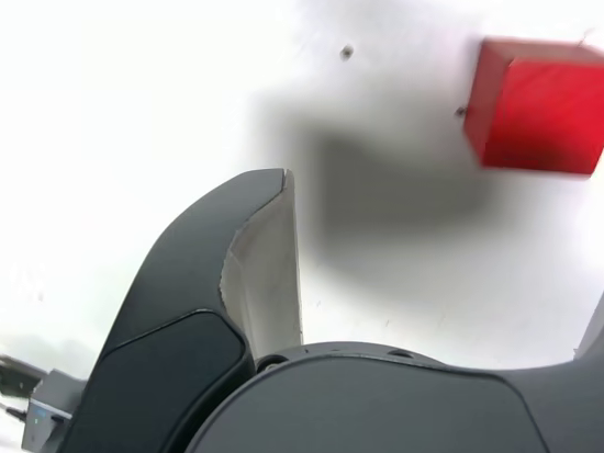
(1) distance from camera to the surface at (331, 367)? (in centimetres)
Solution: Roughly 6.1 centimetres from the viewpoint.
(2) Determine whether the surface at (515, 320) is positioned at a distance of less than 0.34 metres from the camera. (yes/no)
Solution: yes
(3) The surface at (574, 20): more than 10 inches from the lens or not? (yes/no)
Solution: no
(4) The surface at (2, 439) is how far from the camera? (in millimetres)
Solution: It's 434 millimetres away.
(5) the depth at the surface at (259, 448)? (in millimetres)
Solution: Looks like 53 millimetres.
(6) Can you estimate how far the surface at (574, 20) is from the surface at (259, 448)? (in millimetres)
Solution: Looks like 192 millimetres.
